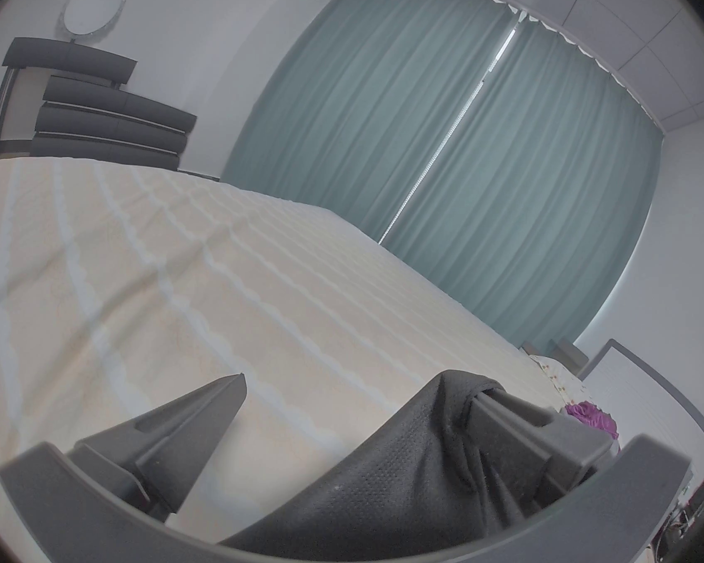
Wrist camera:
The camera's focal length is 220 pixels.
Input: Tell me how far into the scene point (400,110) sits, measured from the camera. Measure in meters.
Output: 1.199 m
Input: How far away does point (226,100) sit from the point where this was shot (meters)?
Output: 1.268 m
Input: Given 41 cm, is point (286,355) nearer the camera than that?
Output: Yes
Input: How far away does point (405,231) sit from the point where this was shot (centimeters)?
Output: 137.2 cm
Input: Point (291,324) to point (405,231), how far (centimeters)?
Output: 127.5 cm
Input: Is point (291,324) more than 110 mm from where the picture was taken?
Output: Yes
